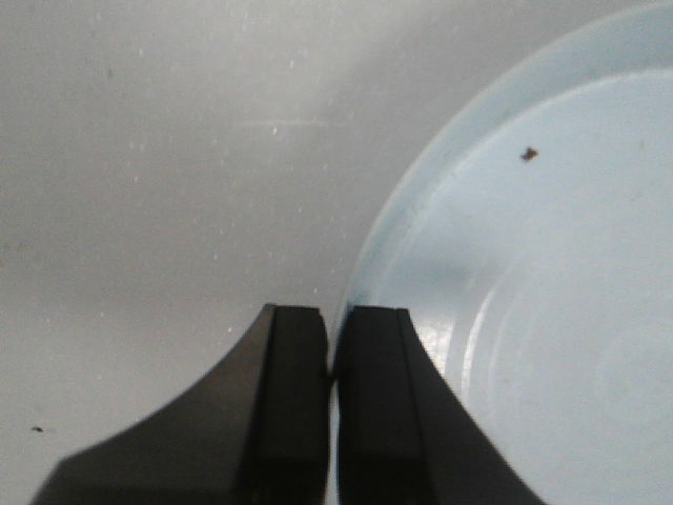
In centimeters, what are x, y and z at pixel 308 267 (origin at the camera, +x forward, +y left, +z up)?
(15.6, 0.9, -1.2)

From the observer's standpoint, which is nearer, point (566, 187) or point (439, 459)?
point (439, 459)

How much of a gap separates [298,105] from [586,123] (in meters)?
0.079

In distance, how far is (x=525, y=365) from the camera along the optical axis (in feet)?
0.486

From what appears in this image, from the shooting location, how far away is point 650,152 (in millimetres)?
140

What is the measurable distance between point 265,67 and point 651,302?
127mm

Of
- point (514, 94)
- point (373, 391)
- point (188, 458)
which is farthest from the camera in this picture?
point (514, 94)

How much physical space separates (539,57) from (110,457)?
0.130 meters

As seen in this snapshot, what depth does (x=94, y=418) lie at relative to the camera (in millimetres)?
161

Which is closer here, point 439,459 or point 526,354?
point 439,459

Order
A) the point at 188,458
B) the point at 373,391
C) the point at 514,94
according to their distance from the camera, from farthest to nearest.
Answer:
the point at 514,94 > the point at 373,391 > the point at 188,458

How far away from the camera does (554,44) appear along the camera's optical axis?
140 millimetres

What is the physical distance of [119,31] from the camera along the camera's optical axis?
5.80 inches

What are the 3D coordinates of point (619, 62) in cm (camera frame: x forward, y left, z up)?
(13.7, -7.4, 4.4)

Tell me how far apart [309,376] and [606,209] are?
0.098 m

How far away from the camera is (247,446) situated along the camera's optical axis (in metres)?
0.070

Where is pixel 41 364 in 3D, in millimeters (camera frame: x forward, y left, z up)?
(159, 90, -41)

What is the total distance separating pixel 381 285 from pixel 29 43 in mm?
121

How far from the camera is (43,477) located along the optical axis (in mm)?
163

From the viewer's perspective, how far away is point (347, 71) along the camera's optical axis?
0.149 meters

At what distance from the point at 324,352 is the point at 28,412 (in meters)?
0.116

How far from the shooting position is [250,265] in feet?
0.512

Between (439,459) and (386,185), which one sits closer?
(439,459)
